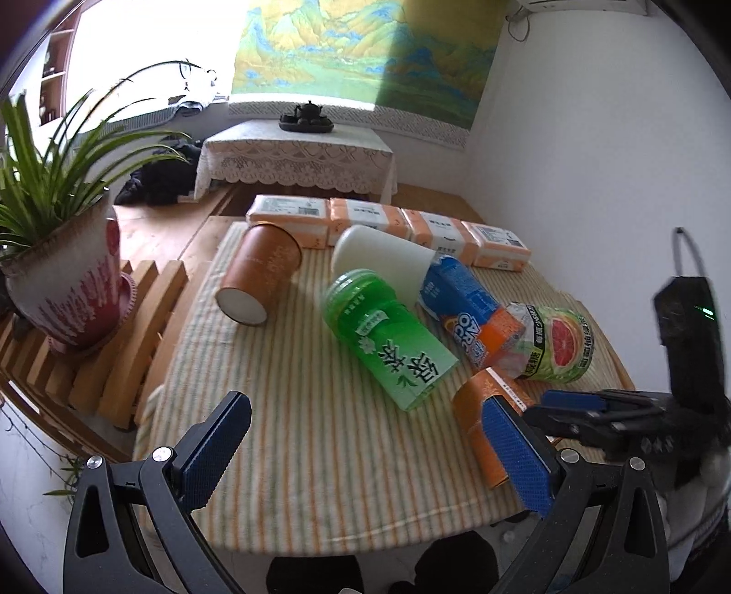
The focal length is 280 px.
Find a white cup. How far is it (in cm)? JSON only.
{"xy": [402, 262], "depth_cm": 28.0}
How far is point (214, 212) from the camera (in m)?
1.039
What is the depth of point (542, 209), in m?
1.064
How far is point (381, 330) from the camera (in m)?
0.218
